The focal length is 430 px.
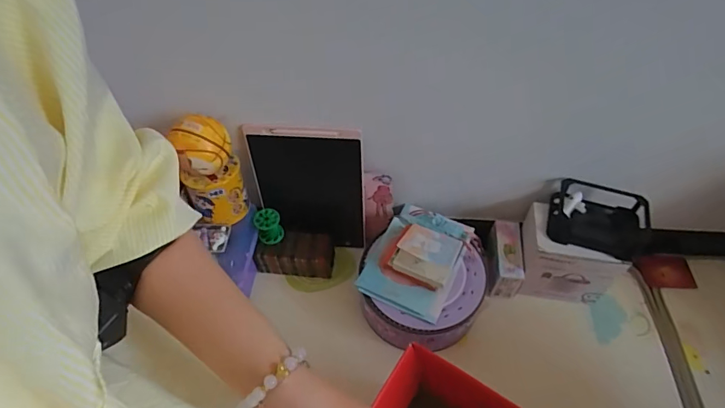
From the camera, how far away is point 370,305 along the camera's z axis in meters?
0.687

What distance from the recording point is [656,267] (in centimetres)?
79.0

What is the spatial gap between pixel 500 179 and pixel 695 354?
0.411 metres

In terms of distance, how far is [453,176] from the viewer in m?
0.754

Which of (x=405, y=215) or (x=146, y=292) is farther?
(x=405, y=215)

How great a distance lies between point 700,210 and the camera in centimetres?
73.7

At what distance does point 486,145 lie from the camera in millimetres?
705

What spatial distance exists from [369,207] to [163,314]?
20.50 inches

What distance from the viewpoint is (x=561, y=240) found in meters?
0.667

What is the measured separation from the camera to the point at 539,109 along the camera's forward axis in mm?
656

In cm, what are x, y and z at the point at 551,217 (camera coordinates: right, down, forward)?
(30.3, 2.2, 69.7)

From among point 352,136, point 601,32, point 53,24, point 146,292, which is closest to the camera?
point 53,24

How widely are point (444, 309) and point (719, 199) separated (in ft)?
1.610

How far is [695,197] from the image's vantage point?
0.725m

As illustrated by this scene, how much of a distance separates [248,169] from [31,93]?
551mm

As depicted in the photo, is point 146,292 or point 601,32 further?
point 601,32

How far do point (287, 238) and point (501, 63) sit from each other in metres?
0.468

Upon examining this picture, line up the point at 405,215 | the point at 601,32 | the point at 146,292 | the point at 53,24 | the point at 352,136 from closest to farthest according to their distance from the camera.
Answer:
1. the point at 53,24
2. the point at 146,292
3. the point at 601,32
4. the point at 352,136
5. the point at 405,215

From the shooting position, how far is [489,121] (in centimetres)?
66.5

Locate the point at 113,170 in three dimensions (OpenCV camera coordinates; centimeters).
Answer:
(-15.5, -2.1, 27.2)

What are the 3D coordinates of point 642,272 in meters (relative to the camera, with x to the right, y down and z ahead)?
(0.510, 0.125, 0.789)

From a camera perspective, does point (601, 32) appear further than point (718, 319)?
No

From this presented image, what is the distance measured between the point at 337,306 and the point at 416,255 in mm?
206
